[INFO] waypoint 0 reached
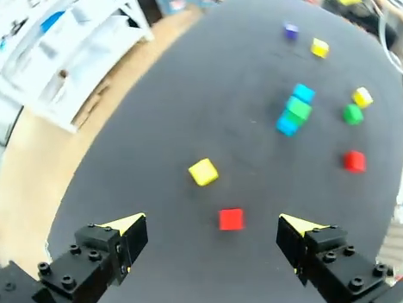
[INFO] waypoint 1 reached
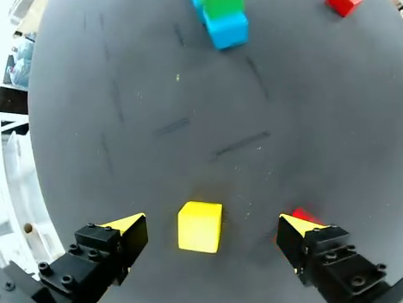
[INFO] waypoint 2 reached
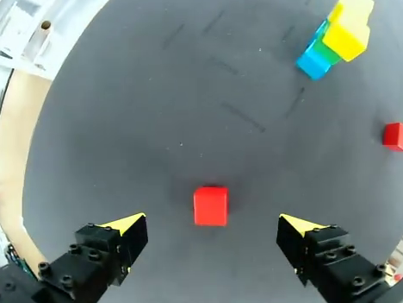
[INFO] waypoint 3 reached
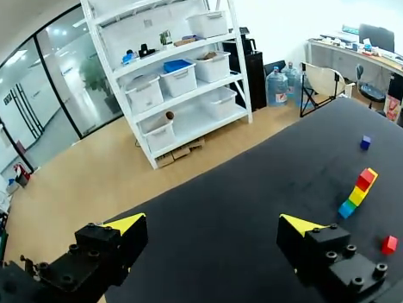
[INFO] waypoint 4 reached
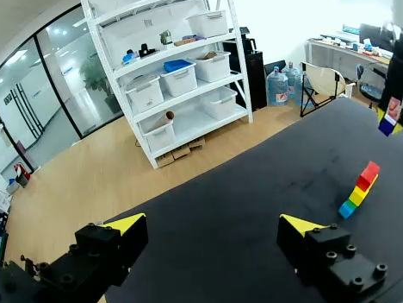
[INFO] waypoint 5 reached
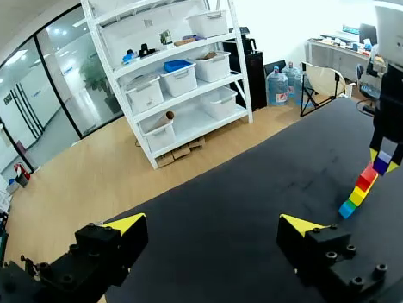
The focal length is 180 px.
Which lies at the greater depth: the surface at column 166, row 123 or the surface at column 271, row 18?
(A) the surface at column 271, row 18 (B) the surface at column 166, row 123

(A)

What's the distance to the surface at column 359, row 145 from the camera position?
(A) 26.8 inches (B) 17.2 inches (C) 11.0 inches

(B)

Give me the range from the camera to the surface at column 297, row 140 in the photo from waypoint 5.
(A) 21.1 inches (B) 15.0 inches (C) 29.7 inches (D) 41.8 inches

(A)

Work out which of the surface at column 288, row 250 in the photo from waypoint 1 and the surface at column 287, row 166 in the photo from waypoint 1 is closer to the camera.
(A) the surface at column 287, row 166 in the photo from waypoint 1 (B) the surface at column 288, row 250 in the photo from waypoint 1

(B)

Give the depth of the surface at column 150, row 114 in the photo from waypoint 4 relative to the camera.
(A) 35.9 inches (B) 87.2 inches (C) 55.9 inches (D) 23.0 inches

(C)

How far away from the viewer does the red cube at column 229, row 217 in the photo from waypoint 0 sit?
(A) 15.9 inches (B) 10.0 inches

(B)

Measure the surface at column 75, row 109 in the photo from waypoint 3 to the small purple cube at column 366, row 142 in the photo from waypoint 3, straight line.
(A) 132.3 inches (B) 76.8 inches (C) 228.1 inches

(A)

